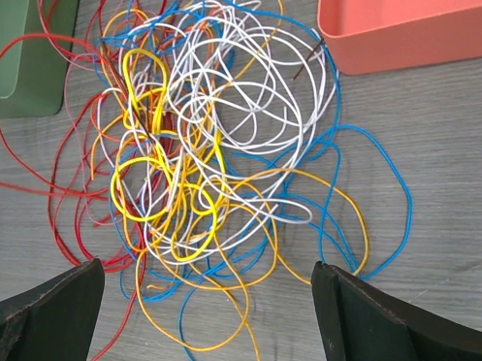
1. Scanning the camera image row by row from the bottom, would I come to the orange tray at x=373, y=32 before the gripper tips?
no
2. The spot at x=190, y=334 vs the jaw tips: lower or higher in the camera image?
lower
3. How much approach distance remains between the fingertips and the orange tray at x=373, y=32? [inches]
about 5.9 inches
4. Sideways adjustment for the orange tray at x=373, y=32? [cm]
9.6 centimetres right
